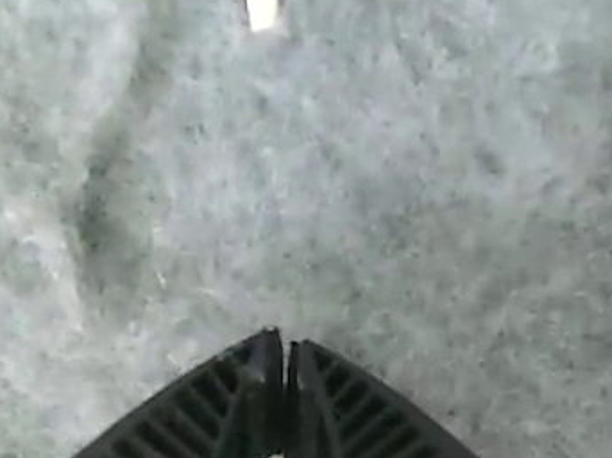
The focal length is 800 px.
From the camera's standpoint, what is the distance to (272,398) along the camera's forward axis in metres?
0.117

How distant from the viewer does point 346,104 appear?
0.407 feet

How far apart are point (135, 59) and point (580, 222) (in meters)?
0.073

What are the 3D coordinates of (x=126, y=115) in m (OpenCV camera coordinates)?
(-0.028, -0.018, 0.128)

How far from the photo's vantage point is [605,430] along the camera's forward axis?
123mm

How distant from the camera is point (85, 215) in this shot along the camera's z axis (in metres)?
0.130

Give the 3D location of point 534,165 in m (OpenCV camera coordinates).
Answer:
(0.035, -0.010, 0.121)

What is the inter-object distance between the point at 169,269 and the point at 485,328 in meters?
0.051

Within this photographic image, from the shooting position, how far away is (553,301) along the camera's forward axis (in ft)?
0.401

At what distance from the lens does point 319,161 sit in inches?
4.93

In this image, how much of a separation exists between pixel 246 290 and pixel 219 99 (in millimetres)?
30

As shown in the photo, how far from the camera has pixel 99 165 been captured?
12.9 cm

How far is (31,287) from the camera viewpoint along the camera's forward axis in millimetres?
133

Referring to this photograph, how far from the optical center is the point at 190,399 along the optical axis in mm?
108

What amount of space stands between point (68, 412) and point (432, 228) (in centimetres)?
6.6

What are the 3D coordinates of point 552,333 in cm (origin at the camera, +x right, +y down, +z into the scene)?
(3.8, 1.6, 12.3)

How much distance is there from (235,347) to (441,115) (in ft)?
0.154

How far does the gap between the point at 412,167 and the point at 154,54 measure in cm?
4.4
